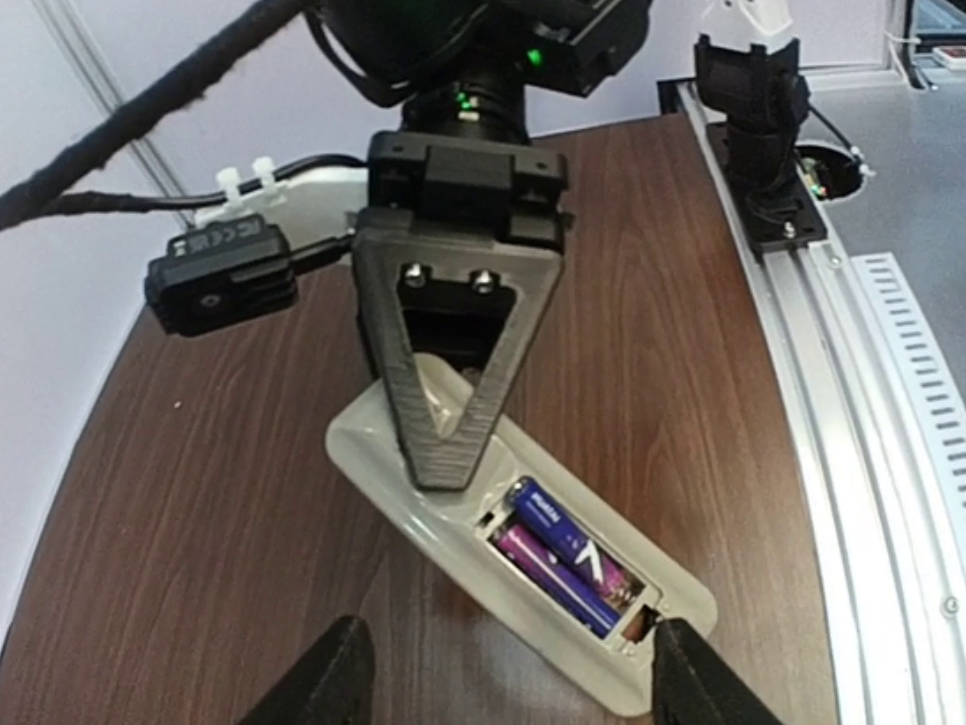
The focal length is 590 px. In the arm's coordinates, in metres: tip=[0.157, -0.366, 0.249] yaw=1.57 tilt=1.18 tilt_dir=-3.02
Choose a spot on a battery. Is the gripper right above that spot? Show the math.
Battery: pixel (515, 542)
Where the gripper would land: (588, 701)
Error right in the picture ≈ -0.015 m
Error up in the picture ≈ 0.044 m
Picture right, in the arm's axes = (cos(yaw), sin(yaw)) = (cos(1.57), sin(1.57)) = (0.001, 1.000)
Picture up, in the arm's axes = (-sin(yaw), cos(yaw)) = (-1.000, 0.001)
Move = error right · picture right + error up · picture up = -0.015 · (0.001, 1.000) + 0.044 · (-1.000, 0.001) = (-0.044, -0.015) m
New position = tip + move = (0.157, -0.366) + (-0.044, -0.015) = (0.113, -0.381) m
Distance to move = √((-0.044)² + (-0.015)²) = 0.046 m
Lined up (within 0.02 m)? 0.046 ≥ 0.02, so no
